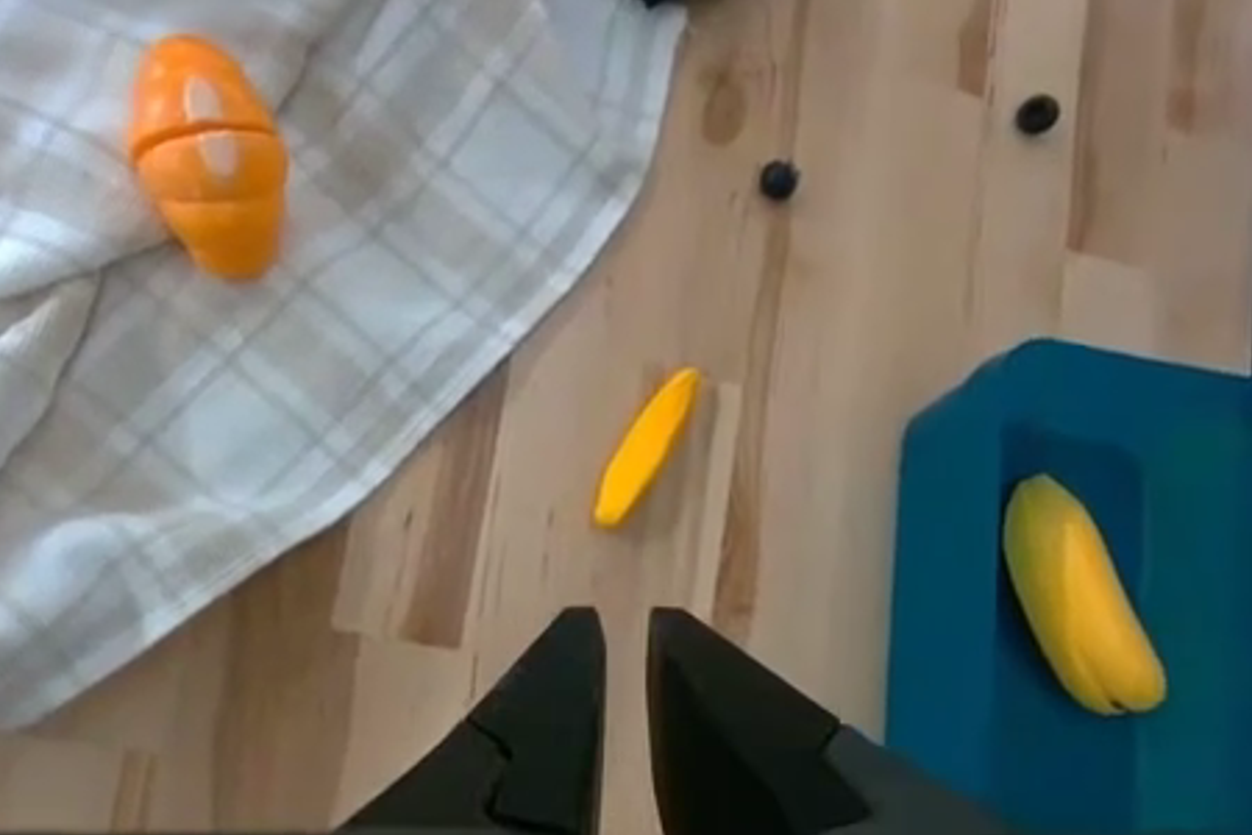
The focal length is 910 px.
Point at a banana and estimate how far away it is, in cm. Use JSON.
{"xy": [1092, 638], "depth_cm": 32.0}
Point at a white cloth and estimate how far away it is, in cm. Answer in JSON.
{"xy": [9, 430], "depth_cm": 26.5}
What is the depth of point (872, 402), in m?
0.35
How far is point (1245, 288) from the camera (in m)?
0.39
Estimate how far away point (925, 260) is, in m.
0.36
